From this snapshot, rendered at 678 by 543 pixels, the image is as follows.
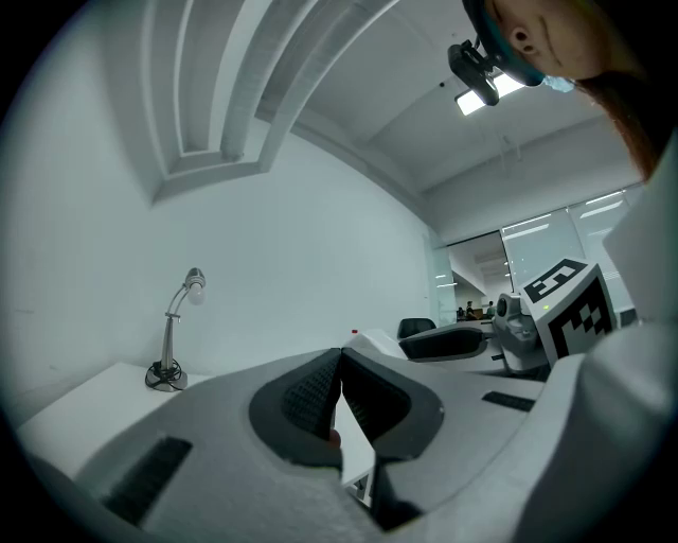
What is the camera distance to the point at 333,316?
92.6cm

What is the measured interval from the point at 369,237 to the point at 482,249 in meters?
4.883

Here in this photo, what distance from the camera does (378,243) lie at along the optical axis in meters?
1.326

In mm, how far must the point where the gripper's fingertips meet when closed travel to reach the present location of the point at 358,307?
972

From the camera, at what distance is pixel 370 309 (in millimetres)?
1119

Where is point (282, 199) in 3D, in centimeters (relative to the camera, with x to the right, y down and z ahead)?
(-34.0, -42.0, 87.1)

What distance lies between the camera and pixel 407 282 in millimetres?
1483

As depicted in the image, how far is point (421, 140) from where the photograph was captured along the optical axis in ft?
5.675

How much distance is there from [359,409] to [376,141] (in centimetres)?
262.0

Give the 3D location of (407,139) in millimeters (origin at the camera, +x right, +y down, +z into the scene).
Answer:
(932, -1823, 1752)

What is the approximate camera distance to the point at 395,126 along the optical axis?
1.600 meters

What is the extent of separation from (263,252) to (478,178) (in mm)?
3234

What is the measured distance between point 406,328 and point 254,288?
1209 millimetres

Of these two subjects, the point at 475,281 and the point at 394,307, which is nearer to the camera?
the point at 394,307

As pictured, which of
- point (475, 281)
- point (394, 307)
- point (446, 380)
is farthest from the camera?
point (475, 281)

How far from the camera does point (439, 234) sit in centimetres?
237.2

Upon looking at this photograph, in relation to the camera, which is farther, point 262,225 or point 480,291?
point 480,291

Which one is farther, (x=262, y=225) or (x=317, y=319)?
(x=317, y=319)

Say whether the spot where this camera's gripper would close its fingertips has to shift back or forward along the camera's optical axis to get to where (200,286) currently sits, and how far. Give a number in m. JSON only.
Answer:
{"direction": "forward", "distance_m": 0.247}

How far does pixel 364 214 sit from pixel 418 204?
1685 mm

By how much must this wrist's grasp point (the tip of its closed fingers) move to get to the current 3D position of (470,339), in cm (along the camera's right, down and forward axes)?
(13.6, 2.3, 3.0)

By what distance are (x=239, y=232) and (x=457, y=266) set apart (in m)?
4.113

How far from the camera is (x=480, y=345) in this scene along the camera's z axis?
0.417 ft

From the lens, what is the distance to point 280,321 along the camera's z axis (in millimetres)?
741

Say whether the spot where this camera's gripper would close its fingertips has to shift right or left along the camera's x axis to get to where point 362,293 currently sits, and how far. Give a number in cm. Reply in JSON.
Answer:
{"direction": "right", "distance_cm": 15.2}

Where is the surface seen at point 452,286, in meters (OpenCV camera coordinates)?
(1.722, 0.245, 2.143)

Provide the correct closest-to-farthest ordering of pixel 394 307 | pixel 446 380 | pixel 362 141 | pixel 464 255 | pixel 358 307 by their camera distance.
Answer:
pixel 446 380, pixel 358 307, pixel 394 307, pixel 362 141, pixel 464 255
